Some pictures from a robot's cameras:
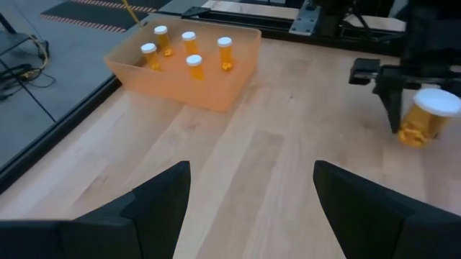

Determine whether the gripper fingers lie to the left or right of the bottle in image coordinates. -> left
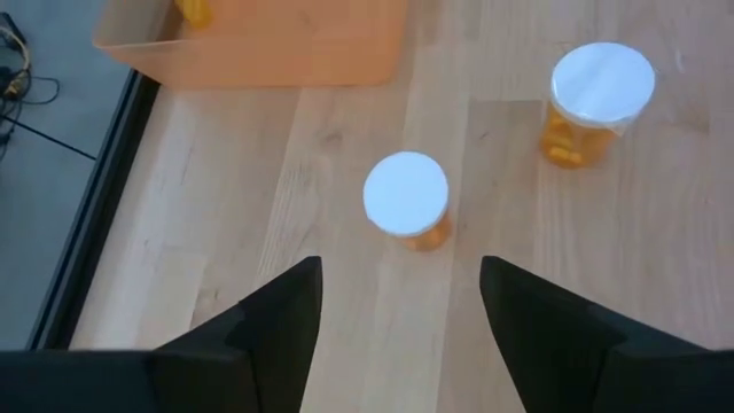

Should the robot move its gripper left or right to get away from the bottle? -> left
